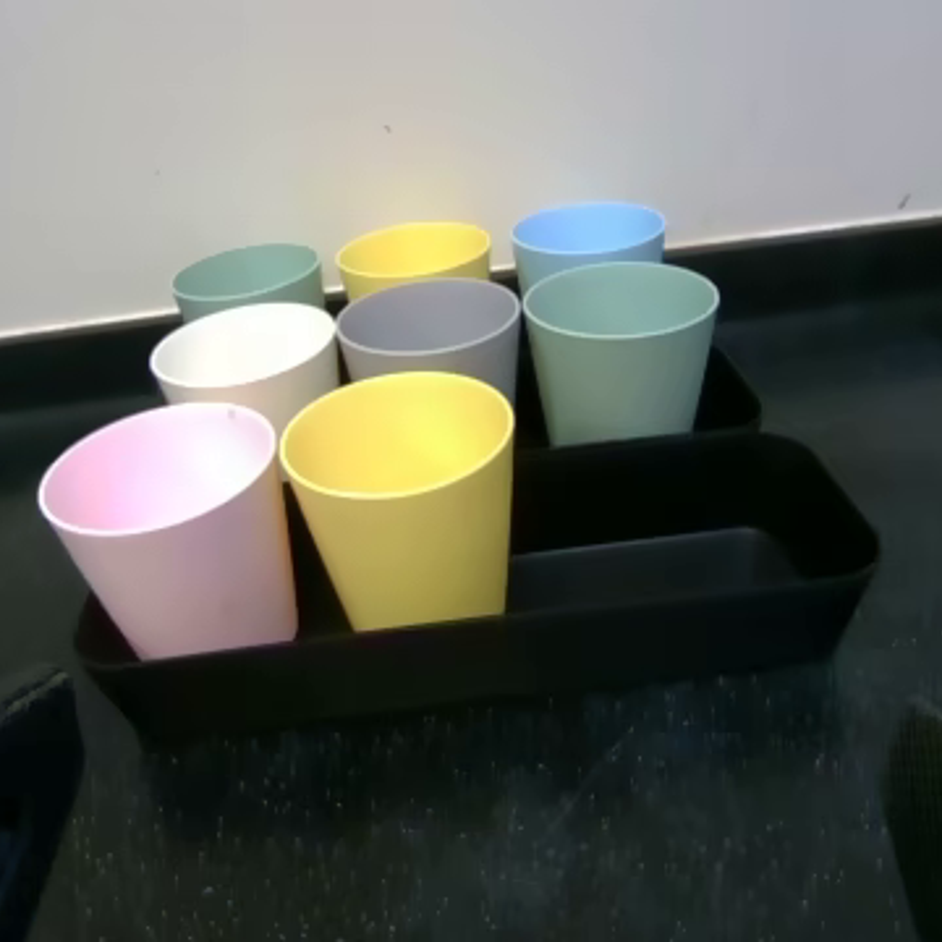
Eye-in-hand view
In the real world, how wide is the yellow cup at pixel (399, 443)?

6.4 centimetres

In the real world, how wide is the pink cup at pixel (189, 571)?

6.5 centimetres

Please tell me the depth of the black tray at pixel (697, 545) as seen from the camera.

33.2 centimetres

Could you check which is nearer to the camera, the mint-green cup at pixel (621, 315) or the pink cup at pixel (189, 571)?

The pink cup

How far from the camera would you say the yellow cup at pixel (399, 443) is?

30.1 centimetres

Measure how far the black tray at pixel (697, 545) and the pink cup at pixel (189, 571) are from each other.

19.3 centimetres

